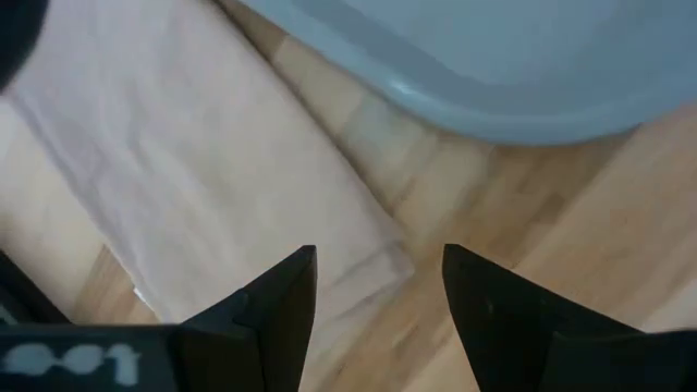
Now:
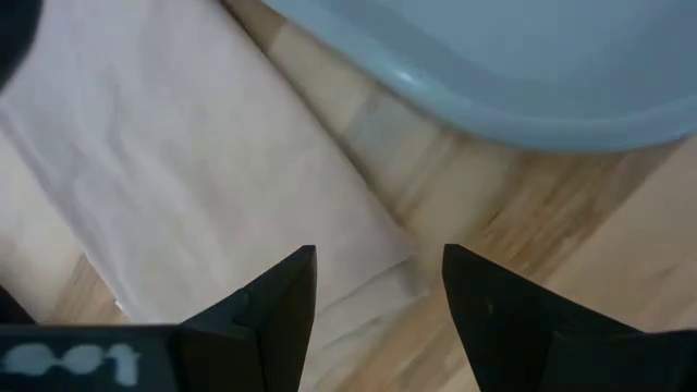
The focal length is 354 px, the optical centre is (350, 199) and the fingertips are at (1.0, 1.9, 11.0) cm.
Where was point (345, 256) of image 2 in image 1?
[340, 243]
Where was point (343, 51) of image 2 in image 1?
[338, 61]
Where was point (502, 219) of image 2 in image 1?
[481, 207]
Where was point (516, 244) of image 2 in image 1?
[493, 230]
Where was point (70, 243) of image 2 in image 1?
[93, 236]
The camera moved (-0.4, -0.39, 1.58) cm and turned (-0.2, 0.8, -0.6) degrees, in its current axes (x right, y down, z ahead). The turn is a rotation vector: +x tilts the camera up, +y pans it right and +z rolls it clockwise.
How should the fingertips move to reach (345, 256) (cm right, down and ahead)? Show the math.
Same point in image 1: (340, 243)
Lens distortion: small
Corrected for the turn = (340, 243) rotated by (0.2, -0.8, 0.6) degrees = (335, 242)
Shift in y = 242 - 256 = -14 px
Pixels from centre = 242 - 199 = 43 px
Depth = (focal length * move down - pixels from centre * move ahead) / shift = (354 * (-0.39) - 43 * 1.58) / (-14) = (-138.06 - 67.94) / (-14) = -206 / (-14) = 14.7 cm
Right of the camera = (x - centre x) * depth / focal length = (345 - 350) * 14.7 / 354 = -0.2 cm
Down from the camera = (y - centre y) * depth / focal length = (256 - 199) * 14.7 / 354 = 2.4 cm
Offset = (right, down, depth) - fingertips = (-0.2, 2.4, 14.7) - (1.0, 1.9, 11.0) = (-1.2, 0.5, 3.7) cm
Is that point where the fingertips would close? no
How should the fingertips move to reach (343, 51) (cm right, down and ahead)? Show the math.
Same point in image 1: (338, 61)
Lens distortion: small
Corrected for the turn = (338, 61) rotated by (0.2, -0.8, 0.6) degrees = (334, 59)
Shift in x = 334 - 343 = -9 px, too small to triangulate
Depth by eye: about 10.9 cm
Right of the camera = (x - centre x) * depth / focal length = (343 - 350) * 10.9 / 354 = -0.2 cm
Down from the camera = (y - centre y) * depth / focal length = (51 - 199) * 10.9 / 354 = -4.6 cm
Offset = (right, down, depth) - fingertips = (-0.2, -4.6, 10.9) - (1.0, 1.9, 11.0) = (-1.2, -6.5, -0.1) cm
Is that point where the fingertips would close? no
